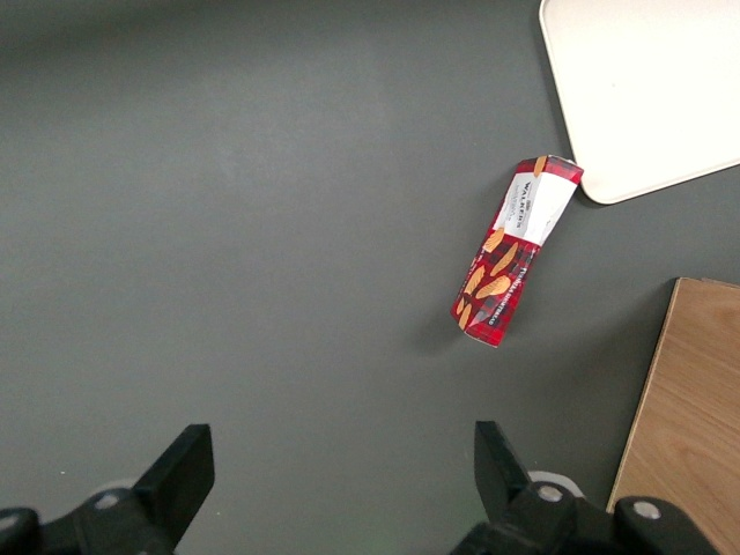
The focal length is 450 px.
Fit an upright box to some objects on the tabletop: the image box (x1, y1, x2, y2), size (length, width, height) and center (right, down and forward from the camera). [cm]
- red snack packet: [451, 156, 583, 347]; [20.4, 5.2, 10.9]; [15.8, -3.3, 51.7] cm

